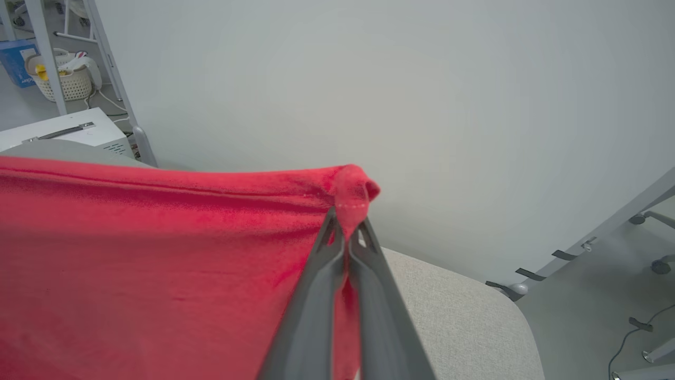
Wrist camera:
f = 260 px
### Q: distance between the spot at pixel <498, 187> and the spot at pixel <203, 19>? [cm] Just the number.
61.9

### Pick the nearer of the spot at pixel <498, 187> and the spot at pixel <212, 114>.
spot at pixel <498, 187>

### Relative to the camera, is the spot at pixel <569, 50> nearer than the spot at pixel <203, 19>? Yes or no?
yes

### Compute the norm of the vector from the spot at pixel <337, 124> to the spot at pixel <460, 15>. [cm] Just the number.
25.4

